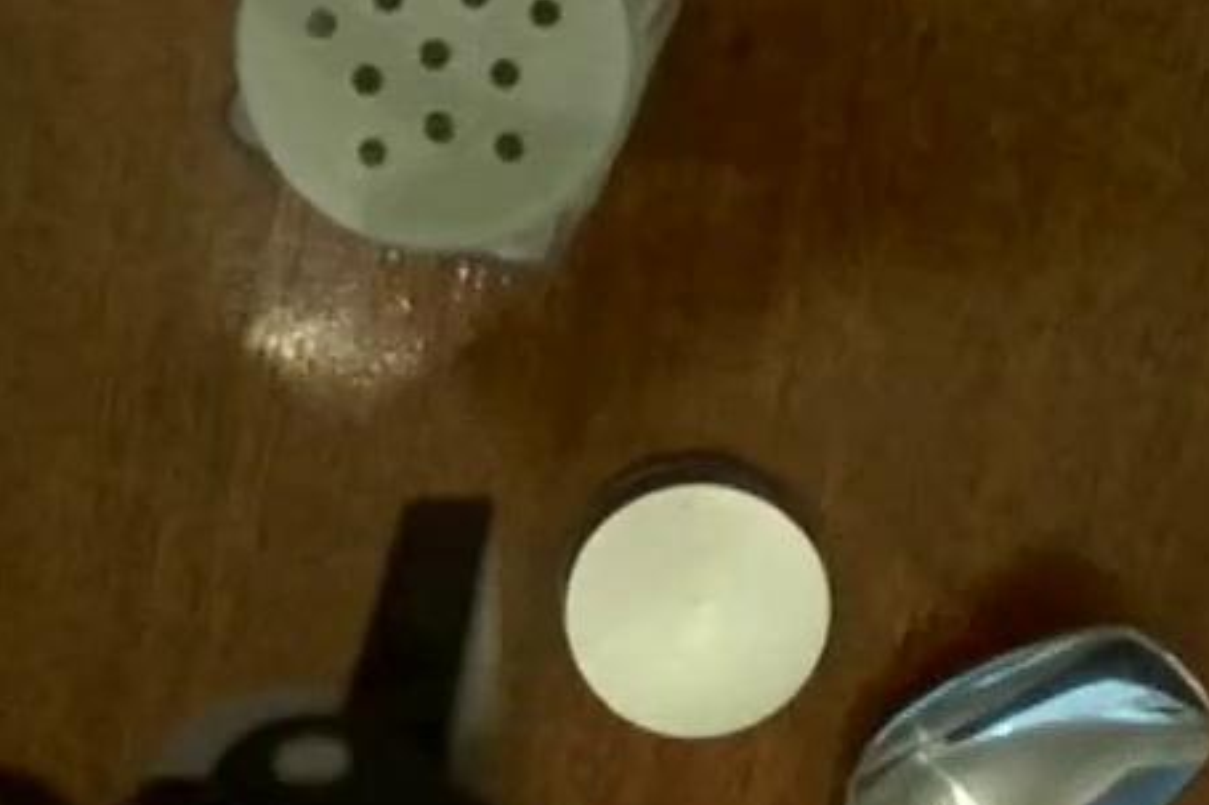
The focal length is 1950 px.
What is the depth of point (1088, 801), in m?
0.300
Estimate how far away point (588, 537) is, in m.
0.302
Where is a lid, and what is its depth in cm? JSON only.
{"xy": [697, 612], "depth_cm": 30.3}
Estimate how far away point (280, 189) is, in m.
0.298
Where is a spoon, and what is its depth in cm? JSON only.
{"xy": [1040, 763], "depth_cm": 29.9}
